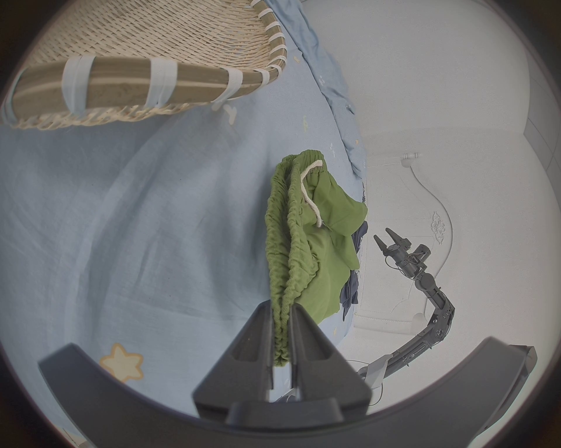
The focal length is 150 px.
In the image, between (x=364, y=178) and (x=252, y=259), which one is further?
(x=364, y=178)

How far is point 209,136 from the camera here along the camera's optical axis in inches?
4.72

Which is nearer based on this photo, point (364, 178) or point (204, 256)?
point (204, 256)

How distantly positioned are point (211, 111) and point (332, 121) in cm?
55.9

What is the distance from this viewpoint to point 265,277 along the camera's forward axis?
180mm

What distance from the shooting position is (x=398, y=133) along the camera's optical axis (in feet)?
4.056

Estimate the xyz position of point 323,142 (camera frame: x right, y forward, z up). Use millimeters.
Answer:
(119, 382, 228)

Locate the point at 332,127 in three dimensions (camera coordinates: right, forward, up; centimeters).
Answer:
(19.6, 49.1, 36.2)

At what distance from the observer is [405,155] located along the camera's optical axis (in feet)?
3.394

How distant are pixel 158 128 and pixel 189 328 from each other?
15.9cm

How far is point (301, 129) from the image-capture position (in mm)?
273

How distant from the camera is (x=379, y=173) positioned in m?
1.127

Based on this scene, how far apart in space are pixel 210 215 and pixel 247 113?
0.434 feet

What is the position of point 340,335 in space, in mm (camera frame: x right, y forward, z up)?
(281, 580, -520)

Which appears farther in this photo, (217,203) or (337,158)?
(337,158)

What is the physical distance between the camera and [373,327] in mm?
708

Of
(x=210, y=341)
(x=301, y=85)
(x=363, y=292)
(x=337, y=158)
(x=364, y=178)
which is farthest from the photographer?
(x=364, y=178)

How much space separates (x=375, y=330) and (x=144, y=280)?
1081 millimetres

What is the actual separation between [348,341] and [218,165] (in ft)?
3.357

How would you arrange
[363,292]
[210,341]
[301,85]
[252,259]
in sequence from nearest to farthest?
[210,341] → [252,259] → [301,85] → [363,292]

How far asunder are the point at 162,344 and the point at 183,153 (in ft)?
0.496

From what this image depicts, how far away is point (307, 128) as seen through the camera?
29.9 cm

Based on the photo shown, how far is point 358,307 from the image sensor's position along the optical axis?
2.665 ft
